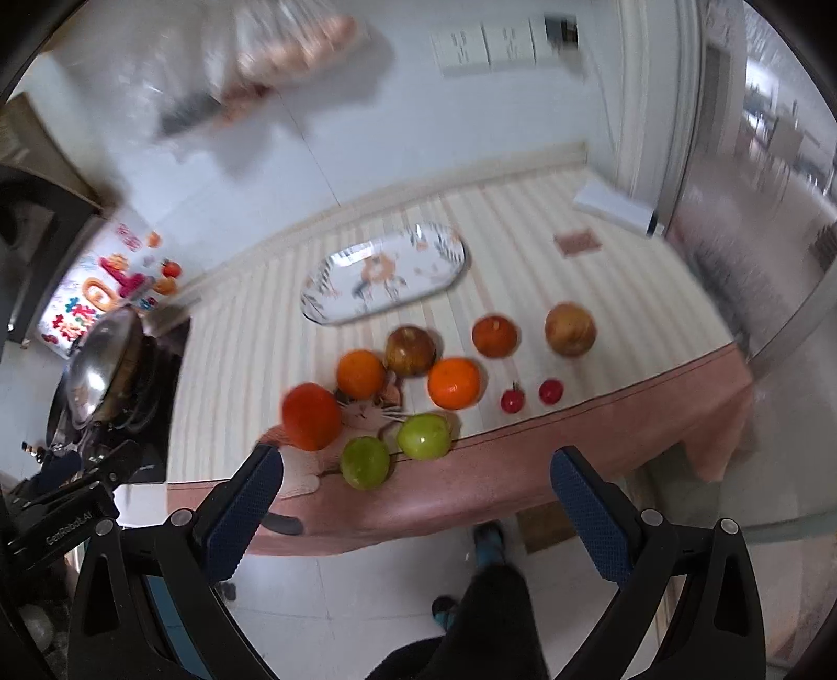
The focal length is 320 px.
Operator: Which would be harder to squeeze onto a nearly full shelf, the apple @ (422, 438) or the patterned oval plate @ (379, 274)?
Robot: the patterned oval plate
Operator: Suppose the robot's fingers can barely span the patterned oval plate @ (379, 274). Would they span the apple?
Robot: yes
